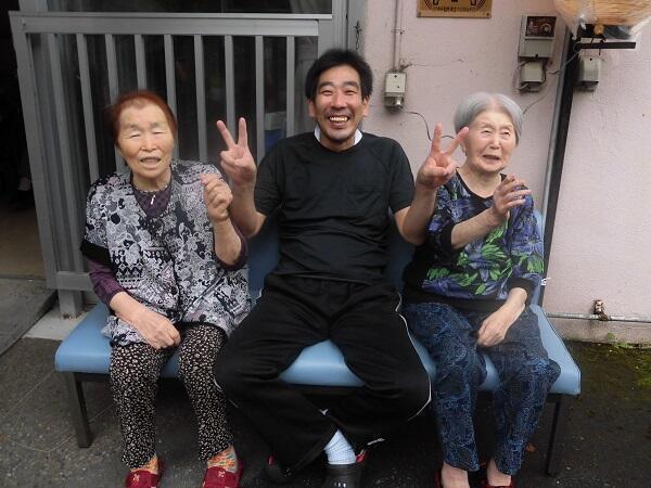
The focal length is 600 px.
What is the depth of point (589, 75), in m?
2.235
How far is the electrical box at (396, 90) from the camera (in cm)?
232.9
